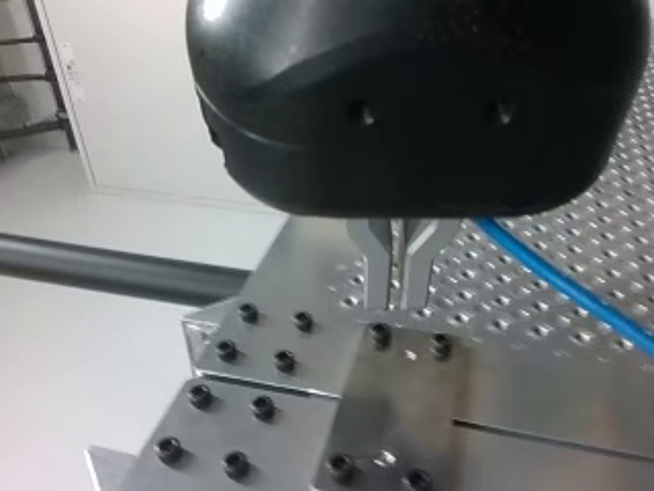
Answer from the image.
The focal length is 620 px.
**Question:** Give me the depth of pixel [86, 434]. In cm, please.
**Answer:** 114.9 cm

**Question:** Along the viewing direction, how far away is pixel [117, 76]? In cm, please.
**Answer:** 161.8 cm

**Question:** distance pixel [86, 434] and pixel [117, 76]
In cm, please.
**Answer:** 90.9 cm

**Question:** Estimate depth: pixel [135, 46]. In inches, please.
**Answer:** 61.0 in

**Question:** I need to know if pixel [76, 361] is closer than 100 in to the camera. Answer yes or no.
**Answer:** yes

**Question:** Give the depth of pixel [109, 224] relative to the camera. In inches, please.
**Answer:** 67.4 in

